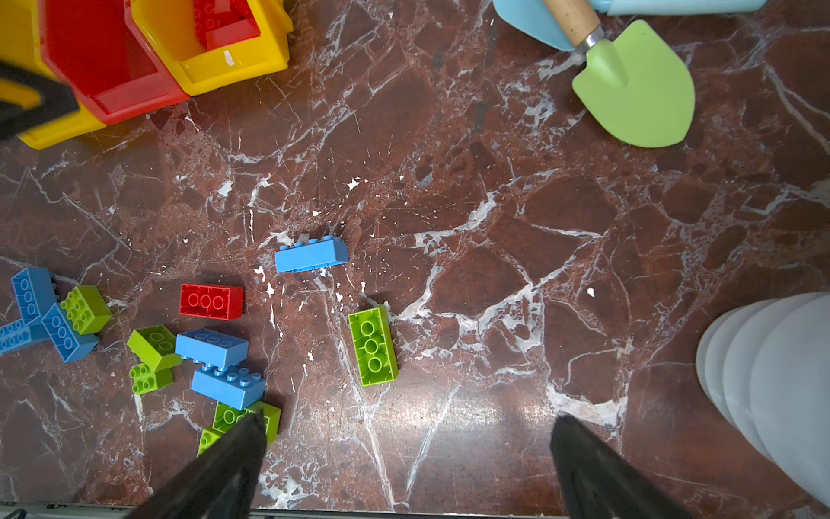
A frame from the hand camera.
Q1. To avoid crossing, the arm entering from the image's right edge should take which object, the green brick @ (372, 347) or the green trowel @ (638, 89)?
A1. the green trowel

Q2. Which should a helper touch first if told to work through the objects from left to right in this photo, the green brick @ (372, 347) or the green trowel @ (638, 89)?
A2. the green brick

